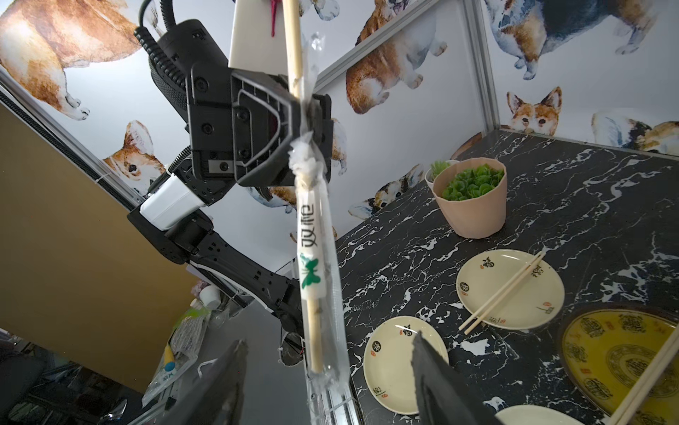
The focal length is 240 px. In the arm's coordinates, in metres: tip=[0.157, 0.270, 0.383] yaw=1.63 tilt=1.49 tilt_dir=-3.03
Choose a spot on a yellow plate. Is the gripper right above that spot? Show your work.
Yellow plate: at (597, 335)
Where the gripper would land: (350, 371)
Error right in the image ≈ 0.211 m
Error up in the image ≈ 0.141 m
Image right, in the arm's axes = (cos(yaw), sin(yaw)) = (cos(1.63), sin(1.63)) = (-0.059, 0.998)
Image up, in the arm's axes = (-sin(yaw), cos(yaw)) = (-0.998, -0.059)
Move = error right * image right + error up * image up = 0.211 * (-0.059, 0.998) + 0.141 * (-0.998, -0.059) = (-0.153, 0.202) m
Target = tip + move = (0.157, 0.270) + (-0.153, 0.202) = (0.004, 0.472) m
Distance to move = sqrt((-0.153)^2 + 0.202^2) = 0.253 m
Lined up (within 0.02 m)? 0.253 >= 0.02, so no
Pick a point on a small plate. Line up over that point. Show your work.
Small plate: at (387, 356)
Where the gripper would land: (350, 371)
Error right in the image ≈ -0.083 m (measured parallel to the ground, though from here the point appears right of the landing spot)
Error up in the image ≈ 0.196 m
Image right, in the arm's axes = (cos(yaw), sin(yaw)) = (cos(1.63), sin(1.63)) = (-0.059, 0.998)
Image up, in the arm's axes = (-sin(yaw), cos(yaw)) = (-0.998, -0.059)
Move = error right * image right + error up * image up = -0.083 * (-0.059, 0.998) + 0.196 * (-0.998, -0.059) = (-0.191, -0.094) m
Target = tip + move = (0.157, 0.270) + (-0.191, -0.094) = (-0.034, 0.176) m
Distance to move = sqrt((-0.191)^2 + (-0.094)^2) = 0.213 m
Lined up before moving (within 0.02 m)? 0.213 >= 0.02, so no
